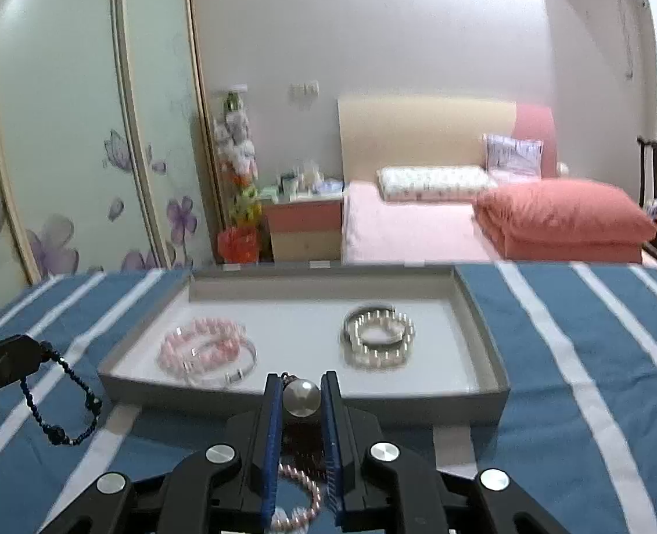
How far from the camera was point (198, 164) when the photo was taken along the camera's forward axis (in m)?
2.11

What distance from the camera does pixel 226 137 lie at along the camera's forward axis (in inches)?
79.92

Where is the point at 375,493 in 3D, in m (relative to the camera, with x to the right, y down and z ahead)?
(0.011, 0.048, 0.065)

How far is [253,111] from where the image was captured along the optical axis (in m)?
2.14

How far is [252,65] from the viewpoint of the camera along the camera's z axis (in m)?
2.02

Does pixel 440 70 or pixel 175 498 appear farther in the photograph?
pixel 440 70

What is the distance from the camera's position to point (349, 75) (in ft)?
6.64

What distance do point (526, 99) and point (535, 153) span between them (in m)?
0.40

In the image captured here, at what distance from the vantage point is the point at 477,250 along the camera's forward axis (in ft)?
4.14

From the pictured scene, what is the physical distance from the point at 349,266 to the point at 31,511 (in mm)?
396

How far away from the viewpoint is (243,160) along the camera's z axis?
6.809ft

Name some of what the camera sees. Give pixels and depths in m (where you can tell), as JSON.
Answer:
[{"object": "blue cloth", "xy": [593, 382], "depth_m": 0.238}, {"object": "grey pearl", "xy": [301, 398], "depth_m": 0.113}, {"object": "thin silver bangle", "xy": [239, 365]}, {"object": "grey tray", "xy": [489, 359], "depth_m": 0.257}, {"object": "white pearl bracelet", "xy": [381, 344]}, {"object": "pink pearl bracelet", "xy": [303, 504]}]

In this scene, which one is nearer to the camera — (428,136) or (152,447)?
(152,447)

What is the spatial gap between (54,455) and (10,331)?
324 mm

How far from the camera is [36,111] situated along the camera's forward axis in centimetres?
80.8

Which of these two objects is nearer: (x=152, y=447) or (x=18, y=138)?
(x=152, y=447)

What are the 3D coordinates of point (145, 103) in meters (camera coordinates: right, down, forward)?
(-0.877, -0.825, 1.470)

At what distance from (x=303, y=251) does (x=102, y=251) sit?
3.885ft
